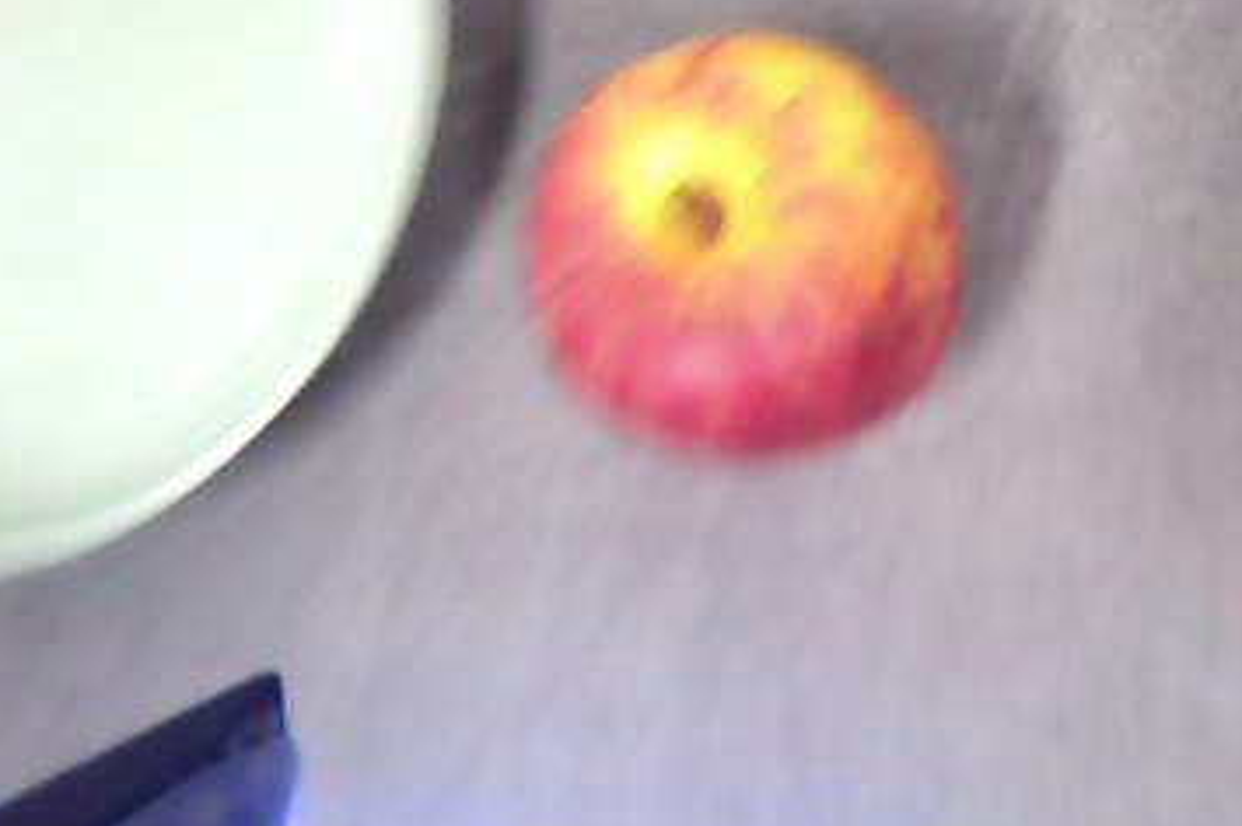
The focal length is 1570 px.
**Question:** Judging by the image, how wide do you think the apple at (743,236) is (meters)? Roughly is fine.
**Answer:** 0.07 m

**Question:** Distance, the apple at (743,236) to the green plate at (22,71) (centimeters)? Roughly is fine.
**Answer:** 20 cm

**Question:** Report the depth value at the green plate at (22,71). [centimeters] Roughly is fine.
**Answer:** 35 cm

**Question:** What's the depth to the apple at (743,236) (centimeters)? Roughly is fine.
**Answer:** 25 cm

